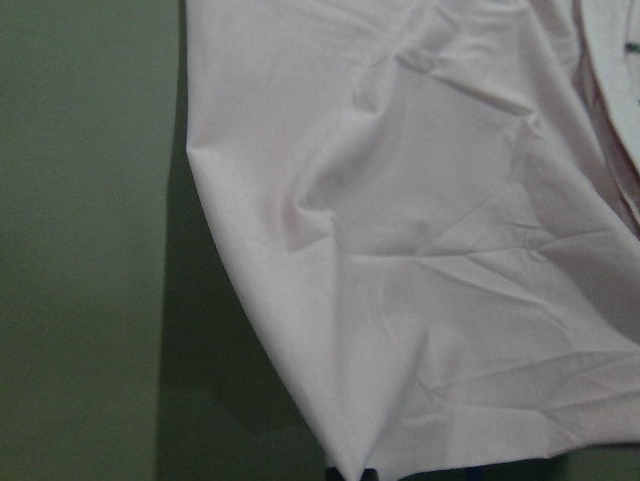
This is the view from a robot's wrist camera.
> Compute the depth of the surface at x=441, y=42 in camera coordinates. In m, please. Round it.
0.34
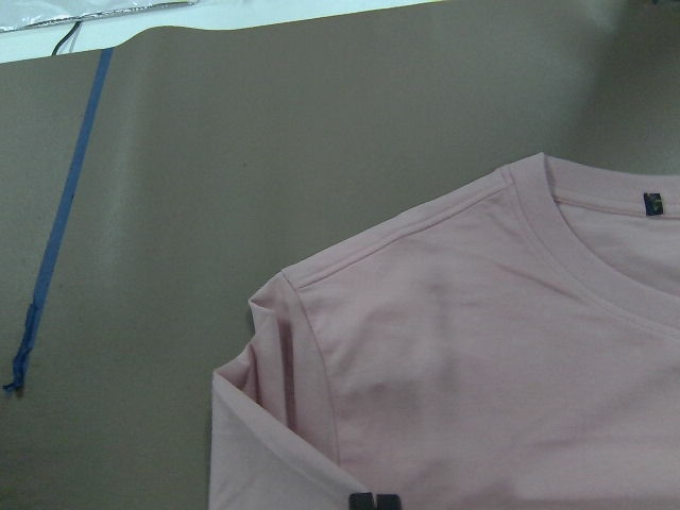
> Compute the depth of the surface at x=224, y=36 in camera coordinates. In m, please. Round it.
0.35
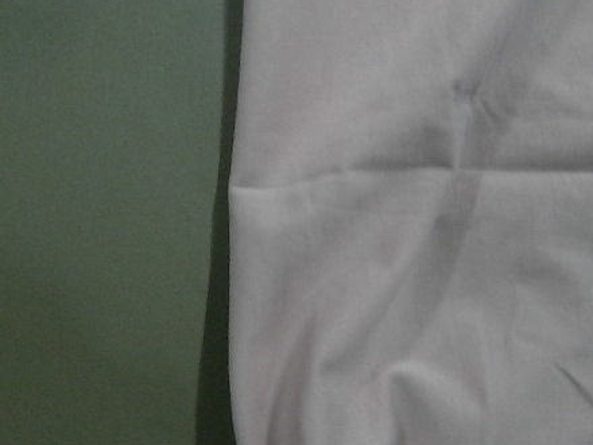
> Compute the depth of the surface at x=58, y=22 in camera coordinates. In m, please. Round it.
0.18
